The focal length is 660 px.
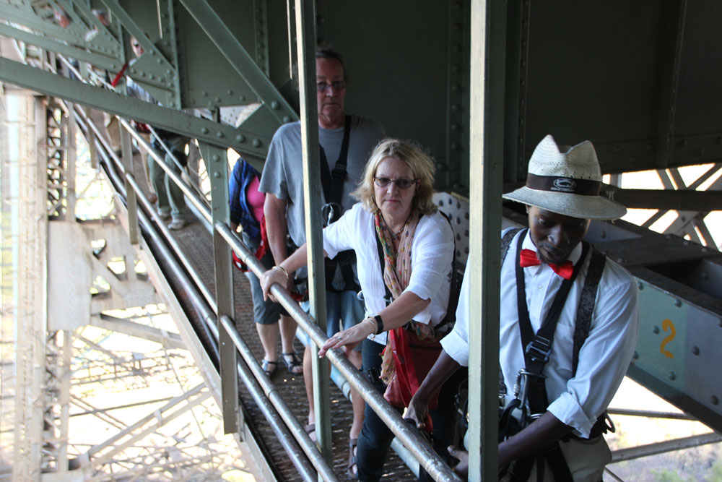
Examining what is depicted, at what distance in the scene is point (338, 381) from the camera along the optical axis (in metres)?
4.02

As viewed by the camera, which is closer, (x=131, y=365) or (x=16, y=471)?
(x=16, y=471)

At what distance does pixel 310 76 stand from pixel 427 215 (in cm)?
73

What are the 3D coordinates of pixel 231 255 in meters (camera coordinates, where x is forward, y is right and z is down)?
(3.59, -0.70, 0.08)

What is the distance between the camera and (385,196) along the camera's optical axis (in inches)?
99.4

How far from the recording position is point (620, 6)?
414 cm

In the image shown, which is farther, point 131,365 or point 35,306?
point 131,365

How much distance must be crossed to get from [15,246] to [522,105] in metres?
9.51

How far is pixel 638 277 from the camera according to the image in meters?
2.77

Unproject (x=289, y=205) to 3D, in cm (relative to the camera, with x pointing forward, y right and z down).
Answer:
(347, -37, -19)

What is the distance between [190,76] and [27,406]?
25.6 ft

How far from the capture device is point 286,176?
3.33 m

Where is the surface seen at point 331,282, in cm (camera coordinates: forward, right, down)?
(331, -15, 21)

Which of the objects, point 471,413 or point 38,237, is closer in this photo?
point 471,413

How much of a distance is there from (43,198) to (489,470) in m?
10.9

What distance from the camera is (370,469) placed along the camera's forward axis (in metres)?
2.85

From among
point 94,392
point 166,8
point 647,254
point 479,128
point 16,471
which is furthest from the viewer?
point 94,392

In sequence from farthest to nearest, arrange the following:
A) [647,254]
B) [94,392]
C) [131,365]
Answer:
[94,392] → [131,365] → [647,254]

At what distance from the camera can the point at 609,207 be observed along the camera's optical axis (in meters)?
1.81

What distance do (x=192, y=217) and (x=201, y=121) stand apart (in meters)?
4.70

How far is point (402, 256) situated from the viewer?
258 cm

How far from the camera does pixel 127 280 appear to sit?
35.4 feet

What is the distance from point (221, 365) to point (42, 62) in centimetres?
1123
